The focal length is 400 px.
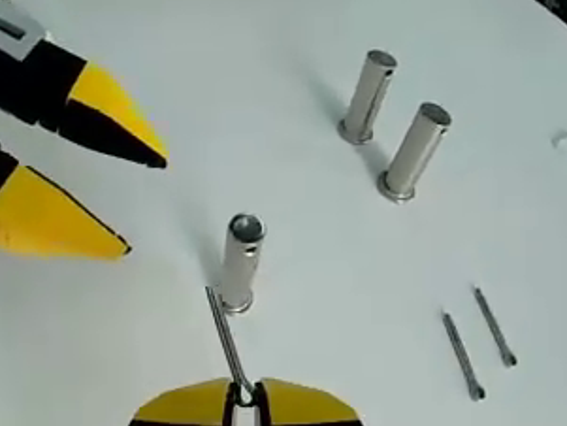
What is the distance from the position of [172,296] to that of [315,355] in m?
0.074

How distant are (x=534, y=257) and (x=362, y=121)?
0.157 meters

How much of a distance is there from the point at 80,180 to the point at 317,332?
0.161 meters

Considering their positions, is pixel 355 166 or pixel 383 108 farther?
pixel 383 108

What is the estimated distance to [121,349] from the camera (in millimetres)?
165

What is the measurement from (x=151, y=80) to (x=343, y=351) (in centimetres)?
23.3

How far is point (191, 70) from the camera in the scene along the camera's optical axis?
0.296m

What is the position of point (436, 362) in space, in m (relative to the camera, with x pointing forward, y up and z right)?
(0.188, -0.077, 0.082)

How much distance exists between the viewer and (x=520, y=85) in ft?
1.306

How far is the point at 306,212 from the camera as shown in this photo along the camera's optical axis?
231 mm

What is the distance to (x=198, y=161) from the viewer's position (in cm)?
23.9

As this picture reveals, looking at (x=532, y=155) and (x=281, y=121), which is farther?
(x=532, y=155)

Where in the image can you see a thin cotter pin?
[226, 332]

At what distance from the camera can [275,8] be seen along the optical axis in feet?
1.267

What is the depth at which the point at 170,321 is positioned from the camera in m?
0.178

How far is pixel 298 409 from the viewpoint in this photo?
0.089 m

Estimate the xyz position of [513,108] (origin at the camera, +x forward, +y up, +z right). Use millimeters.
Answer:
(358, 105, 243)

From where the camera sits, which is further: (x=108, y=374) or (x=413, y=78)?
(x=413, y=78)
